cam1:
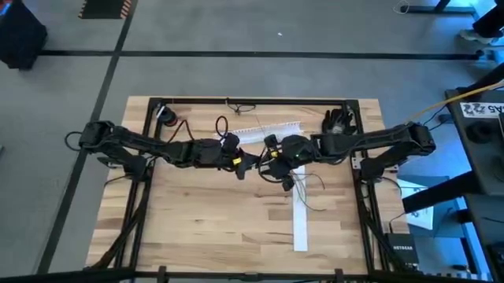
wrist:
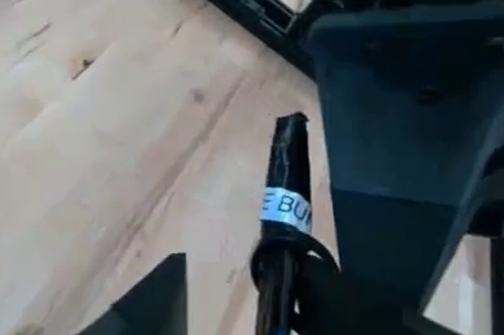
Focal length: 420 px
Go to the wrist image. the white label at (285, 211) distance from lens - 111 mm
